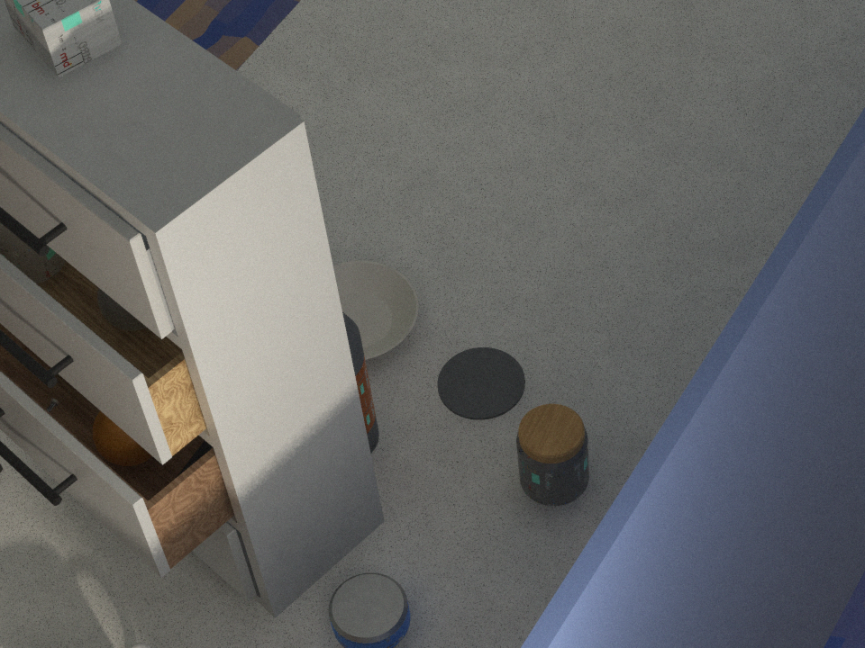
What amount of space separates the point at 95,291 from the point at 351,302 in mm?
455

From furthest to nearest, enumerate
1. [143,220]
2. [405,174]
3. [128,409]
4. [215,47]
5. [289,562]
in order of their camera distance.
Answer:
[215,47] > [405,174] > [289,562] > [128,409] > [143,220]

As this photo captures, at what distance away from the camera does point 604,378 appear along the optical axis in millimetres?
2160

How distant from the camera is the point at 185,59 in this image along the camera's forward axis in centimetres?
162.7

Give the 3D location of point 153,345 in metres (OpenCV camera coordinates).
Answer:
(-0.275, 0.021, 1.825)

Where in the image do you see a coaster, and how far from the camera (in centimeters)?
(481, 383), 216.5 centimeters

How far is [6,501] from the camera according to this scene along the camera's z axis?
212.5cm

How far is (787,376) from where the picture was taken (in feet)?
6.457

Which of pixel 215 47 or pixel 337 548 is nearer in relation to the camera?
pixel 337 548

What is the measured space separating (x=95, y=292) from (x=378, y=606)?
444 millimetres

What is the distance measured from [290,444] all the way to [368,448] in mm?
140

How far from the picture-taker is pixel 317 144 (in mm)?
2436

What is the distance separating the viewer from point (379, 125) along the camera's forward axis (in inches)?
96.36

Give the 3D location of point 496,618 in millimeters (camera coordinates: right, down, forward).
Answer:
(69, 316, 1976)

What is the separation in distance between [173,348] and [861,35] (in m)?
1.134

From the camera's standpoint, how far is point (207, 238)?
155.6cm

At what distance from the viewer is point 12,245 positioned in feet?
6.008

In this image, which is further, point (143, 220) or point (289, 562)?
point (289, 562)
